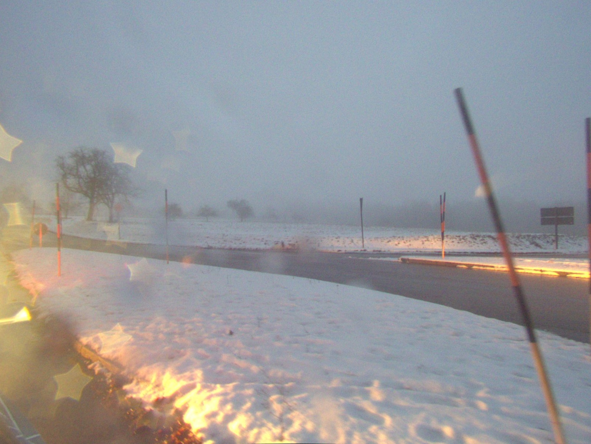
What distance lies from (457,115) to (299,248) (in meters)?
17.8

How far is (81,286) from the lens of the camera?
7685mm

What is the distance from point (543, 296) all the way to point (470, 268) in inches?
187

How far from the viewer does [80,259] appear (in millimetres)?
12727

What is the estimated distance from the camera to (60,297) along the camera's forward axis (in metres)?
6.99

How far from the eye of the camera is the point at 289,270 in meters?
11.2

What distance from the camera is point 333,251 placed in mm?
19817

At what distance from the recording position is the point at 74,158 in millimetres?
44500

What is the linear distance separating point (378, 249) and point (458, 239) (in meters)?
7.40

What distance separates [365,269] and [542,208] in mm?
25205

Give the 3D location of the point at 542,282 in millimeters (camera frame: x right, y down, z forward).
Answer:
(5987, 1424, 8924)

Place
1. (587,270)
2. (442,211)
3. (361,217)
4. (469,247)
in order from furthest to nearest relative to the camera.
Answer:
1. (469,247)
2. (361,217)
3. (442,211)
4. (587,270)

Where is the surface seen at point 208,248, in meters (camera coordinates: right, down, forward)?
(-5.14, 1.51, 21.86)

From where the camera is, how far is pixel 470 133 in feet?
7.76

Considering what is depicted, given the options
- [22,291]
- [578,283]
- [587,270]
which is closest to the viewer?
[22,291]

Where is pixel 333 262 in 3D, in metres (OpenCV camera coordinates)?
(1.38, 1.43, 13.36)

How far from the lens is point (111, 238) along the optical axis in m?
32.5

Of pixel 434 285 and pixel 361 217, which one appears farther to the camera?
pixel 361 217

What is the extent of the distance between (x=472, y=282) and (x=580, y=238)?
133 ft

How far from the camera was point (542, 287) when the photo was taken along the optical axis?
8230mm

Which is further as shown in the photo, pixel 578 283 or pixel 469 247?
pixel 469 247

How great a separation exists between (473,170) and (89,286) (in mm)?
7697

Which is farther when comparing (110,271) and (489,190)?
(110,271)
